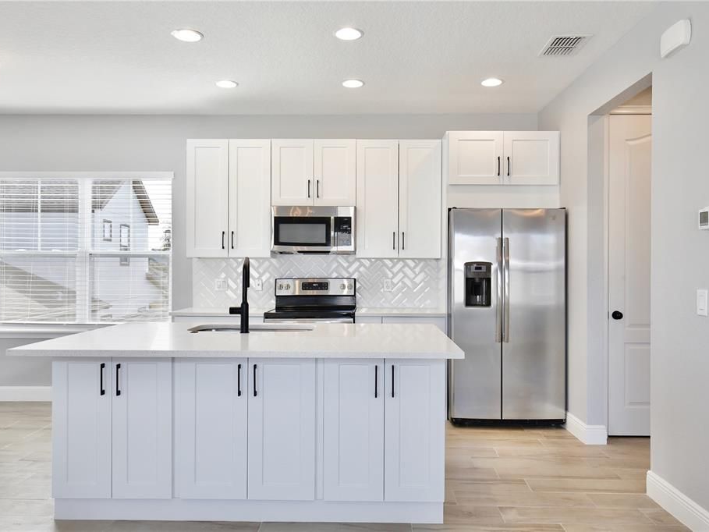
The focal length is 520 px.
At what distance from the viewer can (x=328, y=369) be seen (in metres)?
2.52

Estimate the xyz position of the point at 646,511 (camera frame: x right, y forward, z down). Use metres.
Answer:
(1.52, 2.68, 1.28)

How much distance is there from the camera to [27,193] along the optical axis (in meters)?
5.08

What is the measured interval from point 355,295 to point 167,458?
264cm

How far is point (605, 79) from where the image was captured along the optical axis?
344cm

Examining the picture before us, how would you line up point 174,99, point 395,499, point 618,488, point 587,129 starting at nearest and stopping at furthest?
1. point 395,499
2. point 618,488
3. point 587,129
4. point 174,99

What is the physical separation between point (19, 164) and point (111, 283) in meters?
1.45

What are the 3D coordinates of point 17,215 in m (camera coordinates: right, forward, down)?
(-3.28, 5.09, -0.49)

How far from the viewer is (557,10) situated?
285 centimetres

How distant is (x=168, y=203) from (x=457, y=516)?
3.84m

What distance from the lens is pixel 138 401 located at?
8.30 feet

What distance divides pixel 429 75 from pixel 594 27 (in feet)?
3.88

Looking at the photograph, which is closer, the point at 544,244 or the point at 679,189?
the point at 679,189

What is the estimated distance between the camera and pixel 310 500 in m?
2.51

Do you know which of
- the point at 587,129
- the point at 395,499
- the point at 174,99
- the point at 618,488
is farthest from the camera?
the point at 174,99

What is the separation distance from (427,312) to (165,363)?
2483 mm

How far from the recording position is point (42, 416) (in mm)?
4422

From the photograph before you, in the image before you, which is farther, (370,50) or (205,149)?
(205,149)

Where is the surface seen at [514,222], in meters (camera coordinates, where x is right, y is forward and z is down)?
(1.29, 4.17, -0.35)

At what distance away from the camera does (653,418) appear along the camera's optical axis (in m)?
2.83

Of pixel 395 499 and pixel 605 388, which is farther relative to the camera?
pixel 605 388

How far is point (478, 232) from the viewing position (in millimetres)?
4212

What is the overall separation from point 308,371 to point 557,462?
1.95 metres
